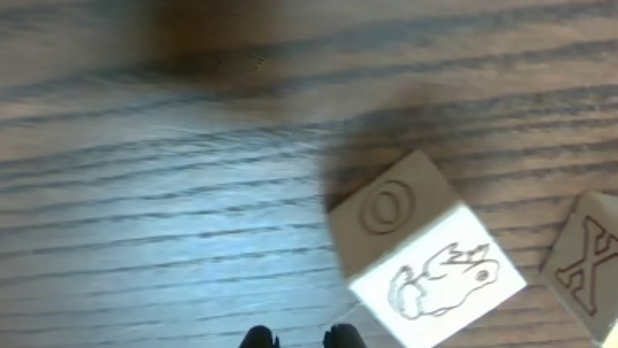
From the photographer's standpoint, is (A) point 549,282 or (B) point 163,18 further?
(A) point 549,282

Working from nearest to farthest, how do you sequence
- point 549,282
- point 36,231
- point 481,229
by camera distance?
1. point 481,229
2. point 36,231
3. point 549,282

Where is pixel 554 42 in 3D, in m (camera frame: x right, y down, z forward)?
(0.059, -0.032, 0.127)

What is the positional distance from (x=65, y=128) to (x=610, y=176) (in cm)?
14.2

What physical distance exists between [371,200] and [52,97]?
79mm

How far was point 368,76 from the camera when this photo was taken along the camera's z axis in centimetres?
12.5

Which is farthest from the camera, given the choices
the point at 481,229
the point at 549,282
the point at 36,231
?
the point at 549,282

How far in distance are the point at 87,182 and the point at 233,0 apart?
57 millimetres

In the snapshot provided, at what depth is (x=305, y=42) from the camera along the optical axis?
119 mm

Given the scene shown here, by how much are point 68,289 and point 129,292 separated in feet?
0.053

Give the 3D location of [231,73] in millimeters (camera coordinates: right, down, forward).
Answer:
(-18, -23, 120)

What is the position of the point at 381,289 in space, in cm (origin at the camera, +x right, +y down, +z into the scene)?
(1.5, 2.5, 11.4)

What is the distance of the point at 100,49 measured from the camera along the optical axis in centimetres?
11.4

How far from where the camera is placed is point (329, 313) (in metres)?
0.154

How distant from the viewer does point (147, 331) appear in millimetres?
149

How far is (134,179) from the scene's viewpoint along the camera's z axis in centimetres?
12.8

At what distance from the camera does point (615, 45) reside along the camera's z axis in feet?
0.423

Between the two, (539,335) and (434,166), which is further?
(539,335)

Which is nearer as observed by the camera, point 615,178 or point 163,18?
point 163,18

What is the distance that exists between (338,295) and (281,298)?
0.053 ft

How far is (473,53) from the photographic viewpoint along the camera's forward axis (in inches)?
4.94

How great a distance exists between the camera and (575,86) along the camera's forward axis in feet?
0.434

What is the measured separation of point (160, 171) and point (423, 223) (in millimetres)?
64
